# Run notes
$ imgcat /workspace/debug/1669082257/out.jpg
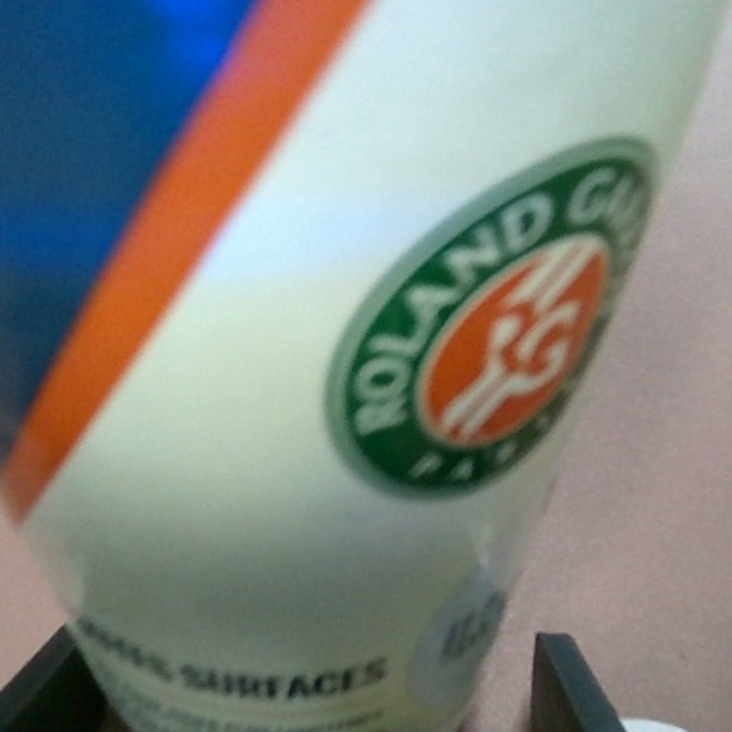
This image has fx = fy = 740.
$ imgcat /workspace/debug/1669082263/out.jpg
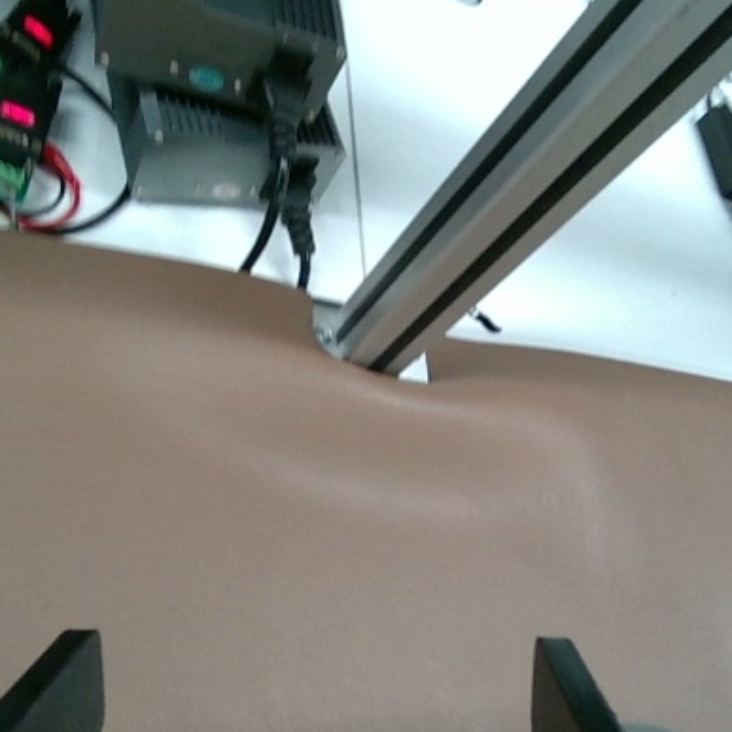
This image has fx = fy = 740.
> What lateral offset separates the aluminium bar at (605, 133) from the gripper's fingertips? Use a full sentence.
For the fingers to line up with the aluminium bar at (605, 133), the hand should shift 3.6 inches to the right.
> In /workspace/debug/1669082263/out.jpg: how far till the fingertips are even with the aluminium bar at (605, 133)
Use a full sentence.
Looking down the gripper's axis, the fingertips are behind the aluminium bar at (605, 133) by 3.9 inches.
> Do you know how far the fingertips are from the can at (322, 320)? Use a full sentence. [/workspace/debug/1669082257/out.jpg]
The can at (322, 320) is located 5.0 inches from the end effector's fingertips.
